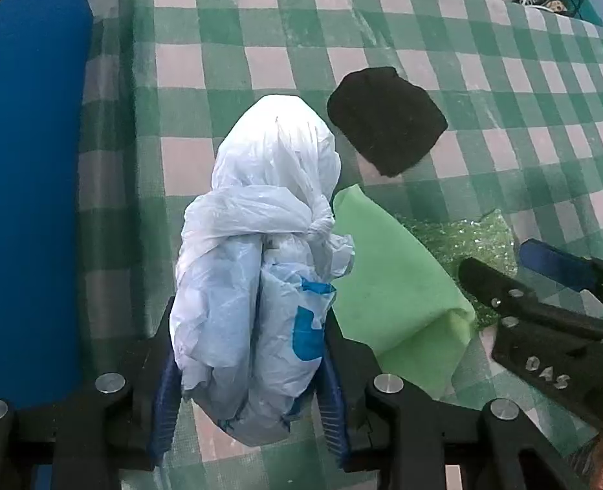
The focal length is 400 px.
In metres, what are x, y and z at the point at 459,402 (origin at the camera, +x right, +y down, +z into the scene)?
(0.102, 0.100, 0.224)

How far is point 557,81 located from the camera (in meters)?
0.323

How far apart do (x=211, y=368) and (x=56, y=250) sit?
4.88 inches

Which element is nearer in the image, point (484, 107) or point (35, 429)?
point (35, 429)

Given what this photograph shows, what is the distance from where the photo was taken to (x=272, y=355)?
87 mm

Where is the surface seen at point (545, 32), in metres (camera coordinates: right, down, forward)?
(0.271, -0.212, 0.321)

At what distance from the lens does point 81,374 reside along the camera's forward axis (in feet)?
0.568

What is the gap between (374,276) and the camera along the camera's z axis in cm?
20.8

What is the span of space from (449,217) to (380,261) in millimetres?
84

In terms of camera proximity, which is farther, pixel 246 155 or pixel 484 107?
pixel 484 107

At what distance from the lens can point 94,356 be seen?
0.178 m

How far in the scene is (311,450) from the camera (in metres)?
0.196

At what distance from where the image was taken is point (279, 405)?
88 mm

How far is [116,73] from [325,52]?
0.145 meters

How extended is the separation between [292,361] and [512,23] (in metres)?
0.390

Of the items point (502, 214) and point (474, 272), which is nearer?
point (474, 272)

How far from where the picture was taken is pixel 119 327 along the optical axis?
18.4cm
